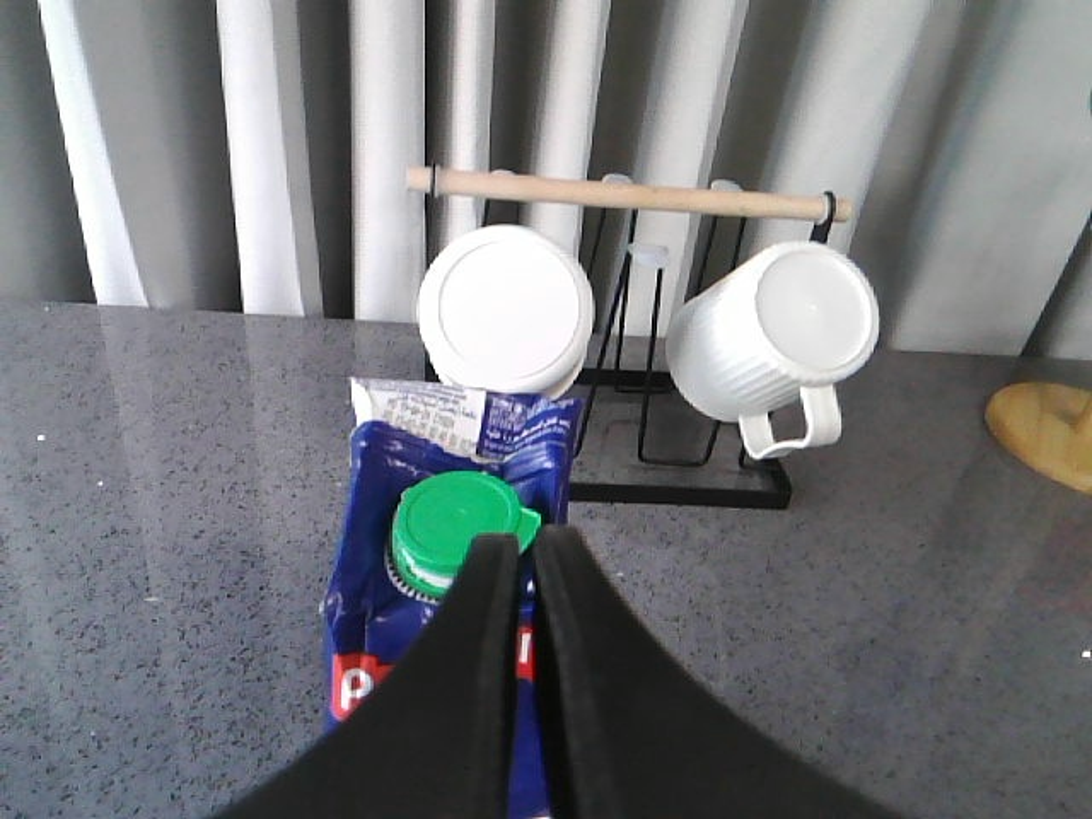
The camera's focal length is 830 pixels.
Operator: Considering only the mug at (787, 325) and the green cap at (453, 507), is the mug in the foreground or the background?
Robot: the background
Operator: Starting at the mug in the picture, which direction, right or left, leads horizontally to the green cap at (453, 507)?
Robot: left
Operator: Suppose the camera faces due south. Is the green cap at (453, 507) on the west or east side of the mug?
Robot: east
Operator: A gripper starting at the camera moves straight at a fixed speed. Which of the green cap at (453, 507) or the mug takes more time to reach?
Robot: the mug
